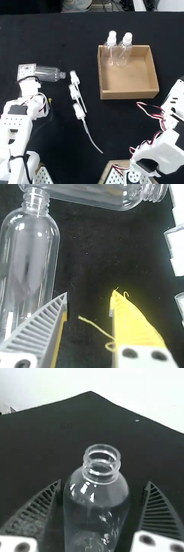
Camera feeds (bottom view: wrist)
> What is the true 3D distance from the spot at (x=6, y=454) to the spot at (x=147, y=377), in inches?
Around 13.0in
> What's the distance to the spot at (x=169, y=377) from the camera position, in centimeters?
Around 35.3cm
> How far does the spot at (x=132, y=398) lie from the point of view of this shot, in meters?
Around 0.434m
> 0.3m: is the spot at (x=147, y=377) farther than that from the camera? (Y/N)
Y
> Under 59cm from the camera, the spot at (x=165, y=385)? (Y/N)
Y
